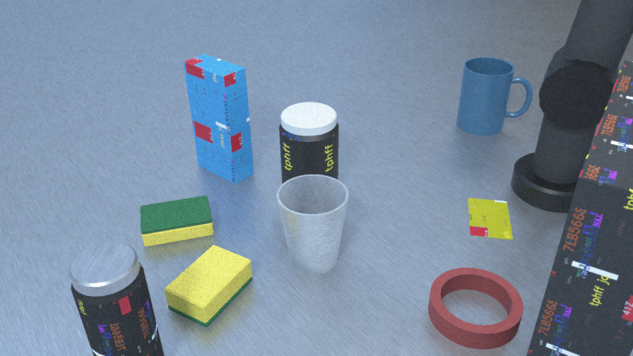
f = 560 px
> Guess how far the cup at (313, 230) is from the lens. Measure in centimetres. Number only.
63.4
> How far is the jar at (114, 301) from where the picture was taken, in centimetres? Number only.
47.6
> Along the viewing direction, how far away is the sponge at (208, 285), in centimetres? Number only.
62.2
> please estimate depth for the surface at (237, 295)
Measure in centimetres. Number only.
65.2
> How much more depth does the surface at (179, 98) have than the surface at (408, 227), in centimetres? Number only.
34.3
